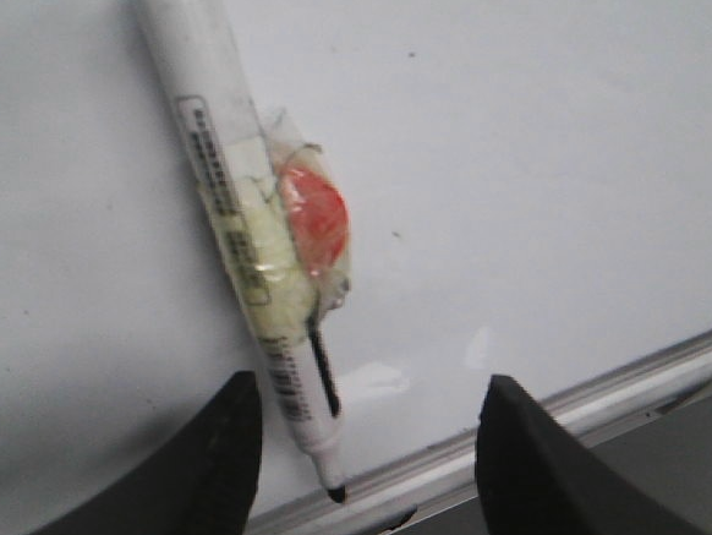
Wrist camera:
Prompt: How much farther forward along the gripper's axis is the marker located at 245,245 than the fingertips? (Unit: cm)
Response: 1.9

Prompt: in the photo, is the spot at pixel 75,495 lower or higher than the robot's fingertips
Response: lower

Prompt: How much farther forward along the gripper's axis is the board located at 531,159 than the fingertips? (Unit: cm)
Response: 6.7

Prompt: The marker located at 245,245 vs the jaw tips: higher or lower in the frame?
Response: higher

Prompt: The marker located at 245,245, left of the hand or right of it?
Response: left

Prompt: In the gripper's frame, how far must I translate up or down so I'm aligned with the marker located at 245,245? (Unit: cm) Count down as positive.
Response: -2.8

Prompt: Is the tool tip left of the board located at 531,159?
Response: yep

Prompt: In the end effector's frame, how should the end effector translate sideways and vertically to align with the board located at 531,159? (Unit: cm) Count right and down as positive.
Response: (4.5, -3.5)

